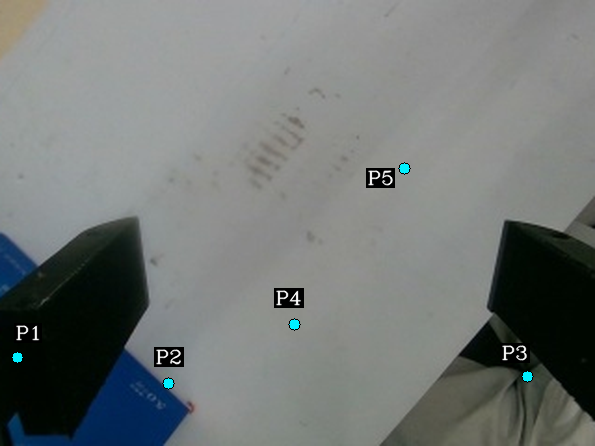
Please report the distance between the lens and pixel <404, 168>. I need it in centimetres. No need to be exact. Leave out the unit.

36

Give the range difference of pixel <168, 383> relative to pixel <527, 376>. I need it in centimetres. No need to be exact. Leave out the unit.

-15

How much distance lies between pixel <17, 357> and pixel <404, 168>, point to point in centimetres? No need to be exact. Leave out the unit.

33

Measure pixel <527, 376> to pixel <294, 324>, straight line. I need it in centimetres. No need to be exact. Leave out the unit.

34

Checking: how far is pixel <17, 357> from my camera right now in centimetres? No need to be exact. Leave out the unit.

6

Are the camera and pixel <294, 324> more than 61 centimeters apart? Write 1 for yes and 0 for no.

0

